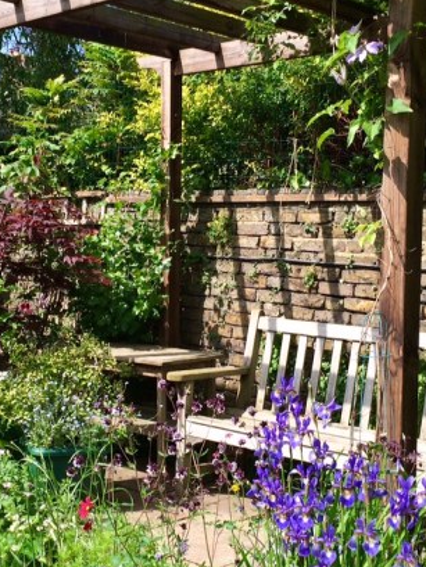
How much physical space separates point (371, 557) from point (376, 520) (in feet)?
0.72

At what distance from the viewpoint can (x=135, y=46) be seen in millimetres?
6259

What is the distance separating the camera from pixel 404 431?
3.69 m

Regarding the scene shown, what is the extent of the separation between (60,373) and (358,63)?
2.39m

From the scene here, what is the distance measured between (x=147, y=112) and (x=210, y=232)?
62.2 inches

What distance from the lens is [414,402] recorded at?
3.74m

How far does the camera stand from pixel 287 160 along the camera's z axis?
6612 millimetres

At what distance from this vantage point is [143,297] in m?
6.58

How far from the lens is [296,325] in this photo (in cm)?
541

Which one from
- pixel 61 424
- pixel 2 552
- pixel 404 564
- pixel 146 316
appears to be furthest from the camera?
pixel 146 316

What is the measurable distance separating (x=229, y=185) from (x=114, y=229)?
2.92 ft

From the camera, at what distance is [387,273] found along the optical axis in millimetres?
3755

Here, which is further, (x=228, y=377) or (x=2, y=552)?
(x=228, y=377)

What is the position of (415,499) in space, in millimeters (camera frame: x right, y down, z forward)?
(542, 579, 2562)

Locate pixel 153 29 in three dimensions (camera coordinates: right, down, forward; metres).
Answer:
(-0.38, -1.62, 5.99)

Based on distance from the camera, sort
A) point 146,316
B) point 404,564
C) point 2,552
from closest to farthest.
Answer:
point 404,564 < point 2,552 < point 146,316

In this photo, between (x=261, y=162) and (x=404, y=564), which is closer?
(x=404, y=564)

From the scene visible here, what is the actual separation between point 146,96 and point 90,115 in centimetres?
118

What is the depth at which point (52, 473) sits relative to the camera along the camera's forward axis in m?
4.90

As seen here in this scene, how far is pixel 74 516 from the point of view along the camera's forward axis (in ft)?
11.5

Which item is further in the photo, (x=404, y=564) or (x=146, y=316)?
(x=146, y=316)

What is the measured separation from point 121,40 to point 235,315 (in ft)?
6.53

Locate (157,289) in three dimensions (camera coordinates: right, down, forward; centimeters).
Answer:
(-39, 4, 659)
